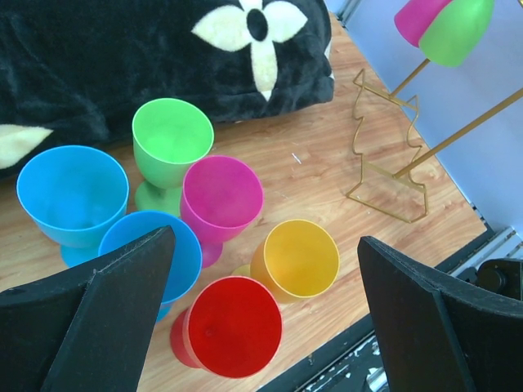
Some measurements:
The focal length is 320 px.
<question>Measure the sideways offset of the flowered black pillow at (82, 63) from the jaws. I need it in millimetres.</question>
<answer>188 left</answer>
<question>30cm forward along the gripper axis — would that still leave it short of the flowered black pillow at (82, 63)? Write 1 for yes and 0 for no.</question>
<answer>0</answer>
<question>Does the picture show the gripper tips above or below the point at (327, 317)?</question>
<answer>above</answer>
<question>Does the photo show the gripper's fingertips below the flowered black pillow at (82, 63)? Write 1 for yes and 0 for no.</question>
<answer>1</answer>
